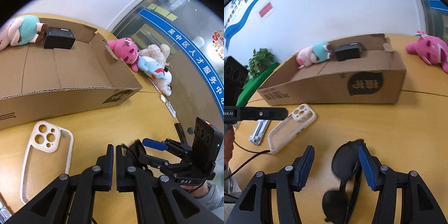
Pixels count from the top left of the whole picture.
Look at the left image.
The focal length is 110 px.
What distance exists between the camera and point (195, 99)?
0.55 m

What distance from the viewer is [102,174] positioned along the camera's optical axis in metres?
0.07

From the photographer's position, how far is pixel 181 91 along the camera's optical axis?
61.2cm

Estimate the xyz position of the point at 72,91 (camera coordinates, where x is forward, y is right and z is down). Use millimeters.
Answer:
(126, -50, -27)

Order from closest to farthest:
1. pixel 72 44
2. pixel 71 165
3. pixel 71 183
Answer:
pixel 71 183, pixel 71 165, pixel 72 44

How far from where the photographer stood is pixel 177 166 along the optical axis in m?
0.14

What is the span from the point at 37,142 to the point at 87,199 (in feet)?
0.45

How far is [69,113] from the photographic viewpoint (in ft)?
0.62

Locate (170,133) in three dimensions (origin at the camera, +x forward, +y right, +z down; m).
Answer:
(0.459, 0.291, 0.103)

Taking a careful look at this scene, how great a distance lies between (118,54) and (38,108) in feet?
1.50

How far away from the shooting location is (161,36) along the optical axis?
61.1cm

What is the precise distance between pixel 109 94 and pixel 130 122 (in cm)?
14.1

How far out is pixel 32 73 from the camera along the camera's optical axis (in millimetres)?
177

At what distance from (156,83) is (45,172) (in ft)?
2.23

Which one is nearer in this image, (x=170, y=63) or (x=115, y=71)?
(x=115, y=71)

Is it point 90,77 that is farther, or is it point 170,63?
point 170,63

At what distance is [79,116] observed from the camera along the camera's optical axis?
21.3 centimetres
